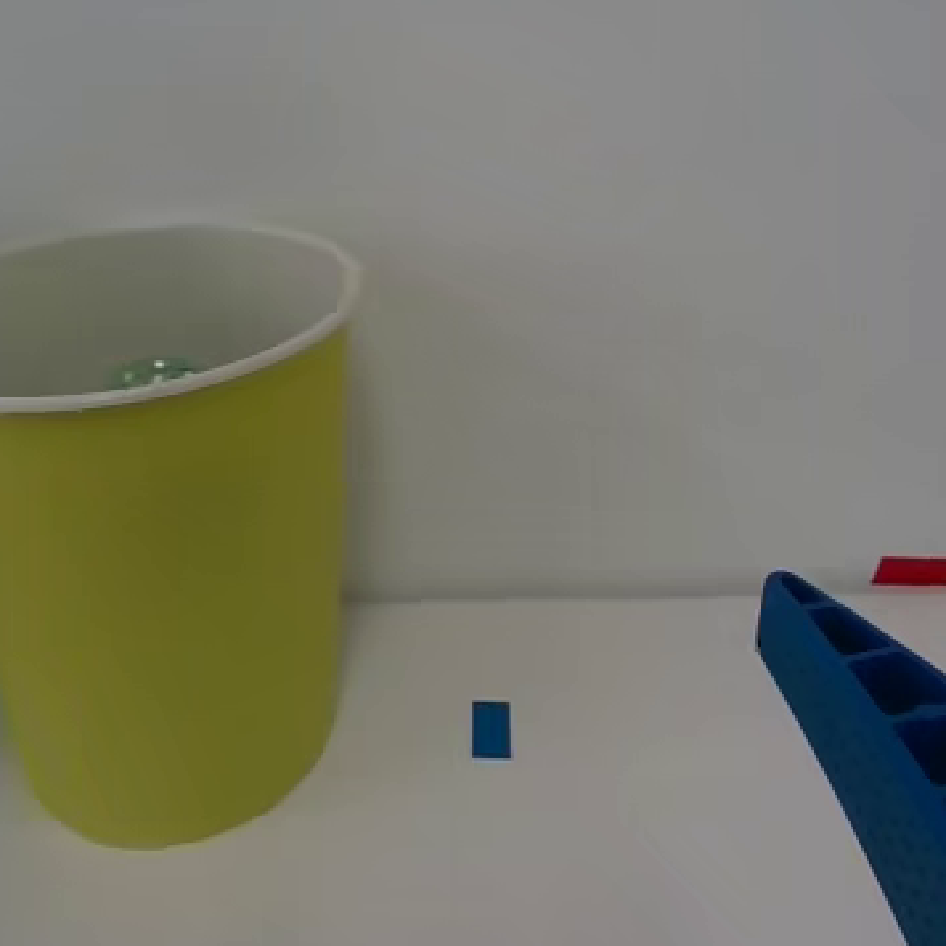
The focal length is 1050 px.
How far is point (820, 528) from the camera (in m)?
0.580
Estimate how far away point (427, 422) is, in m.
0.564
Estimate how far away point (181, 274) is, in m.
0.527
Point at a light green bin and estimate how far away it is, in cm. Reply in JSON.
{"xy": [139, 629], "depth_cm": 39.5}
